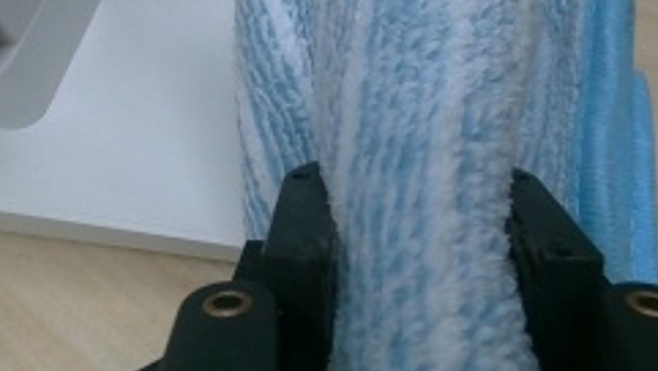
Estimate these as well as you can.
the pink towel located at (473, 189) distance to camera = no pink towel visible
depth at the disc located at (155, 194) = no disc in this image
